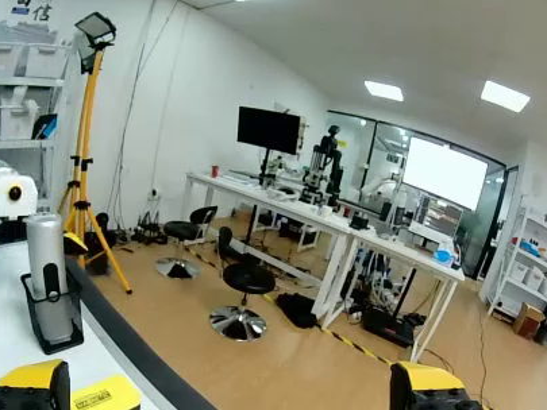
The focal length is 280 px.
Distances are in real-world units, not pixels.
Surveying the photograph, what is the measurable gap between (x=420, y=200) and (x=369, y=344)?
1098 mm

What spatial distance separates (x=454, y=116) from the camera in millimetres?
4089

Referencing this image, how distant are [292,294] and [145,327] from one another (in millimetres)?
1131

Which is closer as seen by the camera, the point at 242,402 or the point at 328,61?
the point at 242,402

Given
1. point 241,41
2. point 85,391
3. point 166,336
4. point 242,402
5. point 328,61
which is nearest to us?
point 85,391

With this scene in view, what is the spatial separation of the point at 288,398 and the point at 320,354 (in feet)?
1.559

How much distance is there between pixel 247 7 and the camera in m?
2.586

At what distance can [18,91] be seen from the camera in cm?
118.4

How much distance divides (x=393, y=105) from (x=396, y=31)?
8.956 ft

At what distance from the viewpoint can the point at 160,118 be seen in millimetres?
2692

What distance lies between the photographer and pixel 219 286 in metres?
2.137

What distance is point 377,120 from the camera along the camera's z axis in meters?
5.490

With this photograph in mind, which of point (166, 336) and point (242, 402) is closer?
point (242, 402)

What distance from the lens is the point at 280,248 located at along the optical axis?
3345 mm

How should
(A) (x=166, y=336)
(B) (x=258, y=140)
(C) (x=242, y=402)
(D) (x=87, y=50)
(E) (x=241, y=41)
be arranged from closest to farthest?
(C) (x=242, y=402) < (A) (x=166, y=336) < (D) (x=87, y=50) < (B) (x=258, y=140) < (E) (x=241, y=41)

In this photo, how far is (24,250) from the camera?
1.600 ft

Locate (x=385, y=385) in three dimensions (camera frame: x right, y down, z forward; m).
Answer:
(0.737, 1.053, 1.393)

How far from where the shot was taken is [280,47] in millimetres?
3642

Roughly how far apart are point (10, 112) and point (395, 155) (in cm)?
587.1

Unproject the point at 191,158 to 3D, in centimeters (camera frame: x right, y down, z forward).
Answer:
(-93.9, -55.8, 319.1)

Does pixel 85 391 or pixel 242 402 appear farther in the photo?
pixel 242 402

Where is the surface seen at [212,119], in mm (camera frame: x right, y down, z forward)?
(-707, -1059, 3314)

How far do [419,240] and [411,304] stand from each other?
1.171 metres
